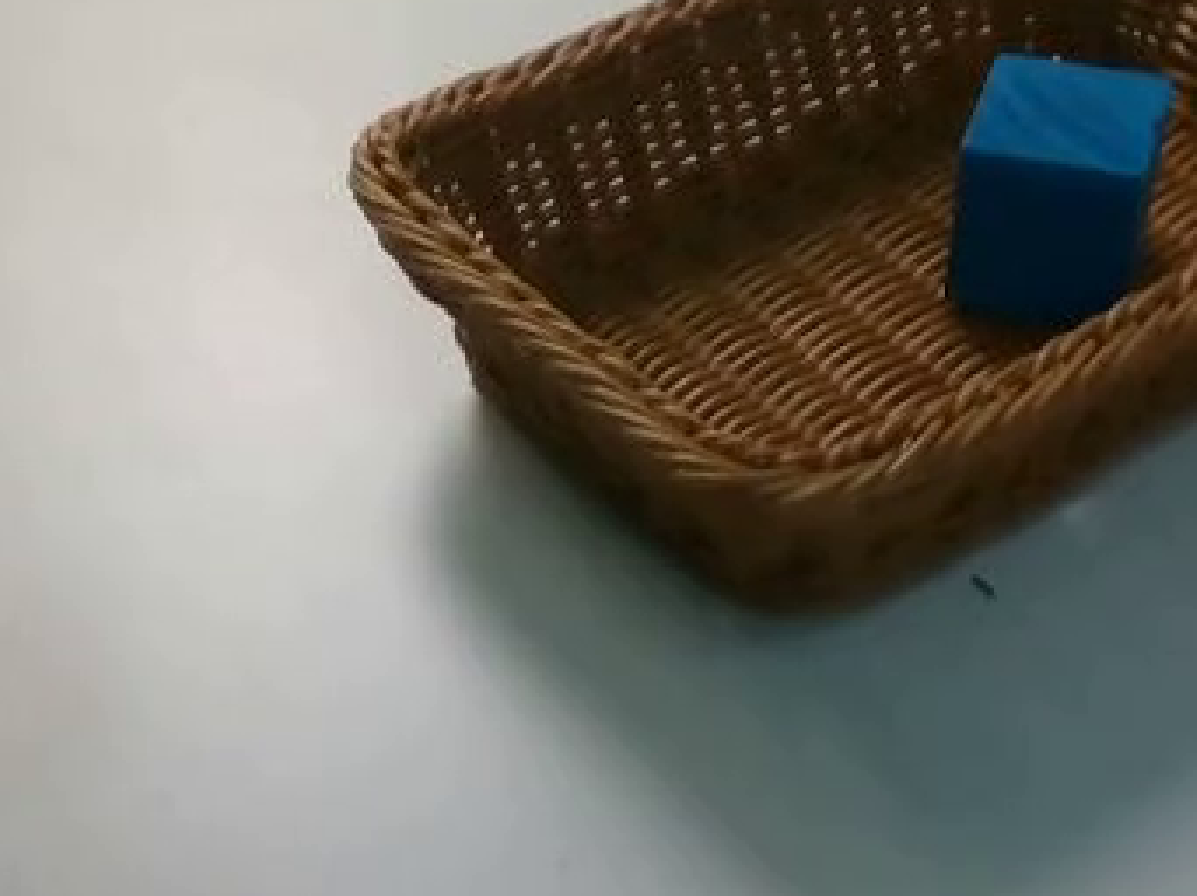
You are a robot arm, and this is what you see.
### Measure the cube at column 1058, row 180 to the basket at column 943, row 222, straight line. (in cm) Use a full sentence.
The distance separating the cube at column 1058, row 180 and the basket at column 943, row 222 is roughly 7.5 cm.

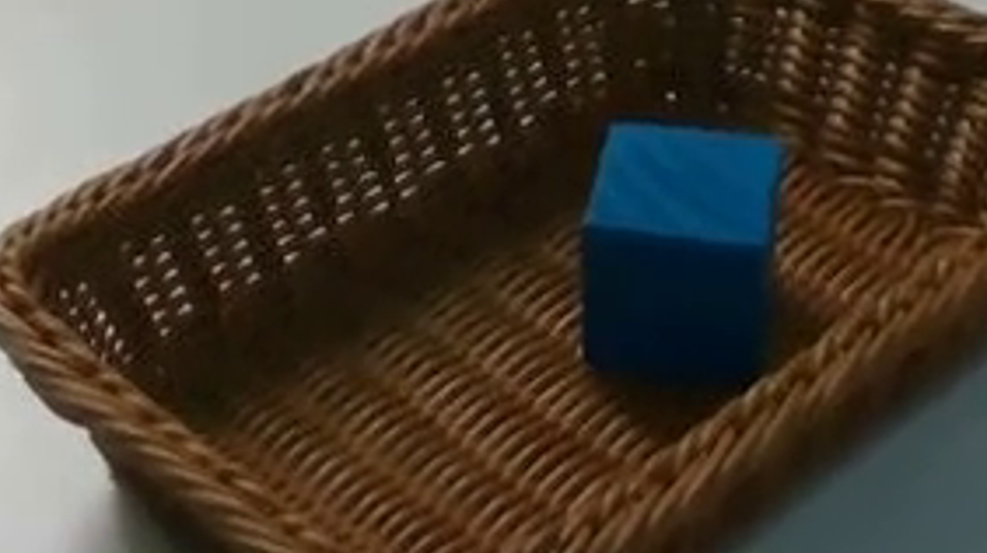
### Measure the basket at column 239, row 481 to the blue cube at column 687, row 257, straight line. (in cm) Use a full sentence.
The distance separating the basket at column 239, row 481 and the blue cube at column 687, row 257 is roughly 14.9 cm.

